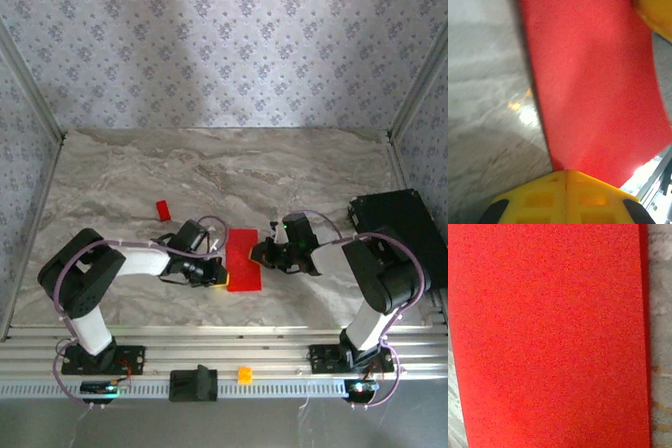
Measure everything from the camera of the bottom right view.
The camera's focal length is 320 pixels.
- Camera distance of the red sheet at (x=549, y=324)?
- 9.1 centimeters
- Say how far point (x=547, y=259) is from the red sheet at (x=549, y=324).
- 1.7 centimeters
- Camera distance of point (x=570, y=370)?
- 8.6 centimeters
